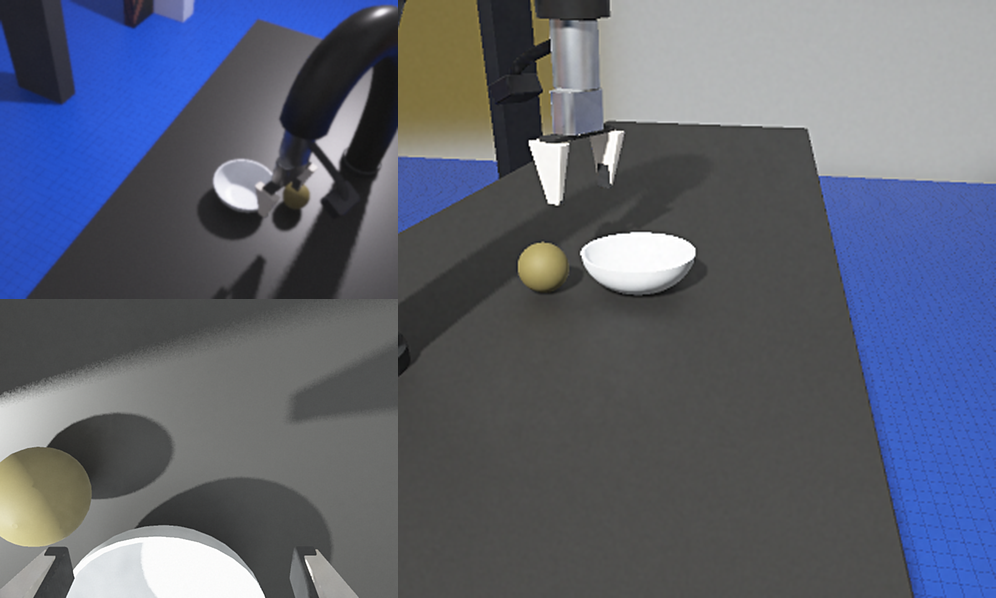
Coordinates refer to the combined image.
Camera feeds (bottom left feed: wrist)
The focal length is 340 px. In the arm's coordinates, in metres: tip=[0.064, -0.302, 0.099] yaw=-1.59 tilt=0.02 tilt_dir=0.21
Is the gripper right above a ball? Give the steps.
Ball: at (41, 496)
Spot straight below the gripper: (190, 460)
Error right in the picture ≈ -0.072 m
Error up in the picture ≈ 0.005 m, after correcting for the viewing angle (in raw pixels, the point is below the landing spot)
Picture right, in the arm's axes = (cos(yaw), sin(yaw)) = (cos(-1.59), sin(-1.59)) = (-0.019, -1.000)
Picture up, in the arm's axes = (-sin(yaw), cos(yaw)) = (1.000, -0.019)
Move = error right × picture right + error up × picture up = -0.072 × (-0.019, -1.000) + 0.005 × (1.000, -0.019) = (0.006, 0.072) m
Target = tip + move = (0.064, -0.302) + (0.006, 0.072) = (0.070, -0.230) m
Distance to move = √(0.006² + 0.072²) = 0.072 m
Lined up (within 0.02 m)? 0.072 ≥ 0.02, so no
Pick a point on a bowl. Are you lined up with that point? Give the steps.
Bowl: at (163, 567)
Spot straight below the gripper: (190, 460)
Error right in the picture ≈ -0.021 m
Error up in the picture ≈ -0.085 m
Picture right, in the arm's axes = (cos(yaw), sin(yaw)) = (cos(-1.59), sin(-1.59)) = (-0.019, -1.000)
Picture up, in the arm's axes = (-sin(yaw), cos(yaw)) = (1.000, -0.019)
Move = error right × picture right + error up × picture up = -0.021 × (-0.019, -1.000) + (-0.085) × (1.000, -0.019) = (-0.085, 0.023) m
Target = tip + move = (0.064, -0.302) + (-0.085, 0.023) = (-0.021, -0.279) m
Distance to move = √((-0.085)² + 0.023²) = 0.088 m
Lined up (within 0.02 m)? 0.088 ≥ 0.02, so no
